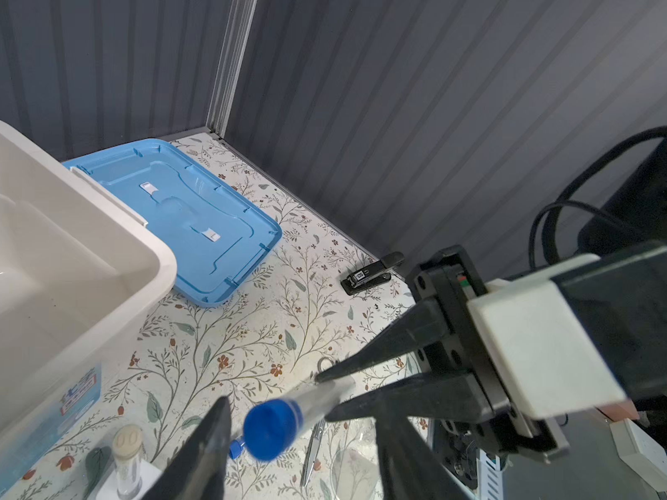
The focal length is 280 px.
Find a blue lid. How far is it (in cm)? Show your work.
Position in the image: (220, 235)
Edge pixels: (114, 147), (248, 276)
Size in the image = √((248 − 114)² + (276 − 147)²) = 186 px
Real size ≈ 33.7 cm
Depth = focal length × real size ÷ size in the image = 280 × 33.7 ÷ 186 = 50.7 cm
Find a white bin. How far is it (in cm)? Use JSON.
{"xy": [36, 273], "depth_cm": 32.0}
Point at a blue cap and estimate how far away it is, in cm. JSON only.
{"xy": [270, 422], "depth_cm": 8.8}
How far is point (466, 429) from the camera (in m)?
0.169
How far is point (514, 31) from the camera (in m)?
0.462
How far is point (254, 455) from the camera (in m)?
0.086
